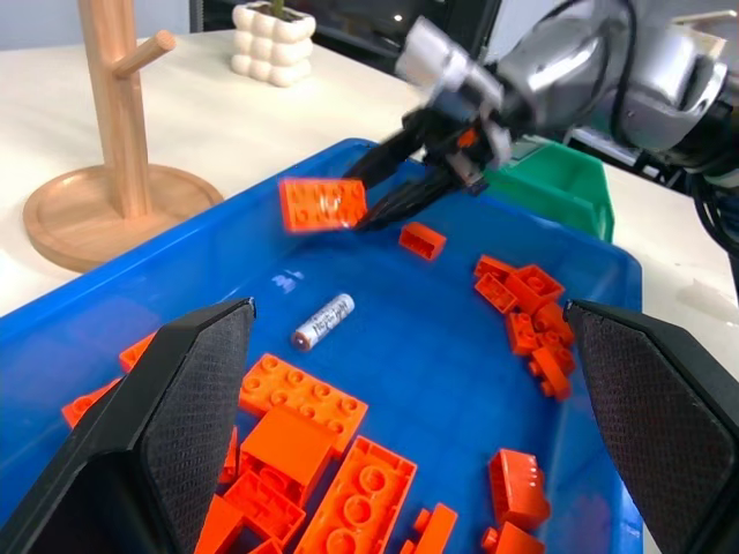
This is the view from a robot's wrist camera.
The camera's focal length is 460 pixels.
Operator: Tell me the distance from the viewpoint to point x=350, y=338. Roughly is fine.
Robot: 269 mm
Operator: Find out if point x=393, y=330 is farther than 100 mm from the camera
Robot: yes
Operator: For this image, determine the depth of point x=101, y=66. Roughly is fine.
Robot: 247 mm
Operator: Camera-to-point x=275, y=37 range? Roughly is fine.
Robot: 579 mm
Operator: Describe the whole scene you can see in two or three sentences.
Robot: A blue bin on a pale tabletop holds scattered orange-red toy bricks and a small whitish cylinder with writing on it. Another robot arm reaches in from the upper right, with an orange-red brick at its gripper. A wooden stand, a white bumpy pot and a green container are outside the bin.
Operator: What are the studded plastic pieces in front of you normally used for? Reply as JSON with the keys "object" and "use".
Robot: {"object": "toy building bricks", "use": "snapping together to build models"}
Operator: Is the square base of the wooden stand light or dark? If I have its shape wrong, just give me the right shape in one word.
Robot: Round
